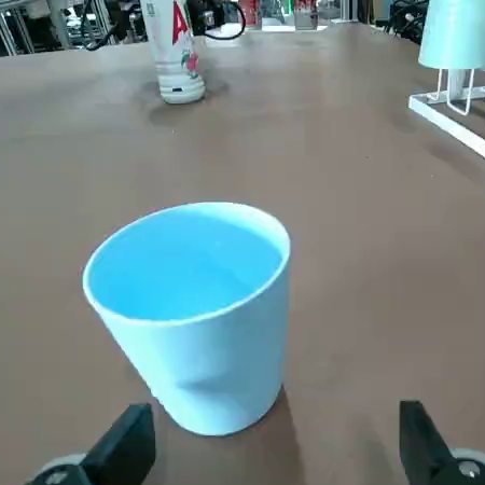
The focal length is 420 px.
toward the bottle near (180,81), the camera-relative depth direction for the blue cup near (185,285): farther
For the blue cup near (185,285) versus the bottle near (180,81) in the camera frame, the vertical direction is down.
